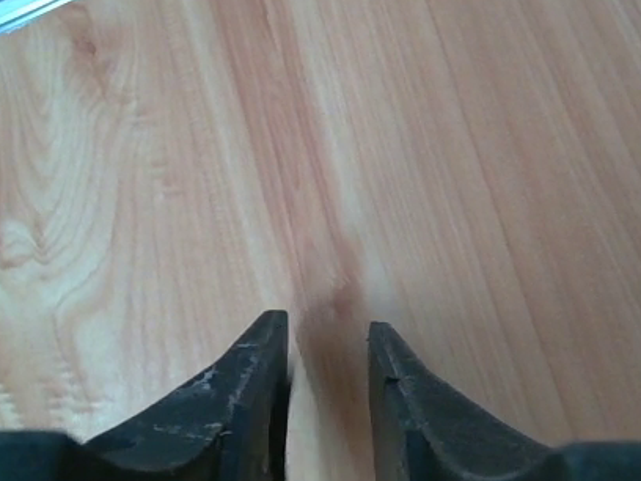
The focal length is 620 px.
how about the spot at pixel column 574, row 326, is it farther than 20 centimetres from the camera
no
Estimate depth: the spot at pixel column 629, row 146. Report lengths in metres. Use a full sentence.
From the viewpoint of this photo, the spot at pixel column 629, row 146 is 0.146 metres away.
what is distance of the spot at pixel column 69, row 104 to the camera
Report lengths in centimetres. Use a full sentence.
The estimated depth of the spot at pixel column 69, row 104 from the camera is 18.5 centimetres.
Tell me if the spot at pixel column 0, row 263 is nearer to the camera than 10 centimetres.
no
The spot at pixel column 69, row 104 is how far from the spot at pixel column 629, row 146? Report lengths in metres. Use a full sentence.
The spot at pixel column 629, row 146 and the spot at pixel column 69, row 104 are 0.155 metres apart.
